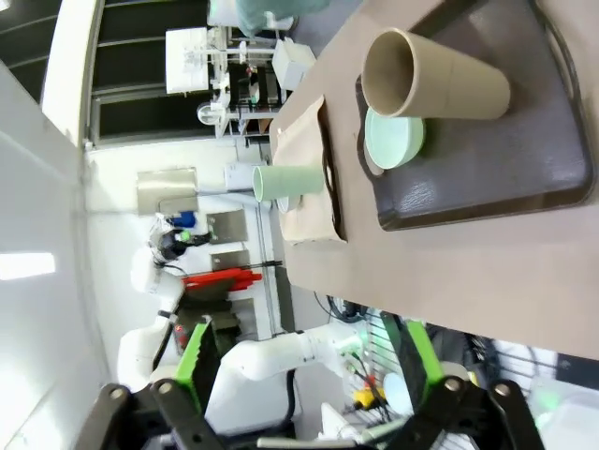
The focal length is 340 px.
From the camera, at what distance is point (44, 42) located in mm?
3120

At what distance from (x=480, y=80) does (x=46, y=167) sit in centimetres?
329.8

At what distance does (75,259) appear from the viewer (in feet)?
10.126

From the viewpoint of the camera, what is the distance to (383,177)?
57.5 centimetres

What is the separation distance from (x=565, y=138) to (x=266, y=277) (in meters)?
4.410

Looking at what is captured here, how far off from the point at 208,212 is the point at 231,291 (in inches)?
41.85

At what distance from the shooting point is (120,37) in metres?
3.796

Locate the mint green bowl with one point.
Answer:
(394, 141)

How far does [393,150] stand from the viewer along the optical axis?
483 mm

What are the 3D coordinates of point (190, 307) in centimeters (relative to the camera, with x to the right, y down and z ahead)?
(-137.4, 89.2, 390.2)

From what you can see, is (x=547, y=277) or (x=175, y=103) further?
(x=175, y=103)

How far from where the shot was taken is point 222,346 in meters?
3.928

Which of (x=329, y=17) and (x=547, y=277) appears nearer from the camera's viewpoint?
(x=547, y=277)

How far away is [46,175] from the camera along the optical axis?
2.405 meters

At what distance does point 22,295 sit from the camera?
1.884m

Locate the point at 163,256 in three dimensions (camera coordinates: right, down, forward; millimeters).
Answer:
(-435, 71, 990)

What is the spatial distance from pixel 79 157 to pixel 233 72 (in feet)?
6.818

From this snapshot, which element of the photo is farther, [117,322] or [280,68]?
[117,322]

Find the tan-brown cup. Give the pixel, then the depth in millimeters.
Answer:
[434, 74], 254 millimeters
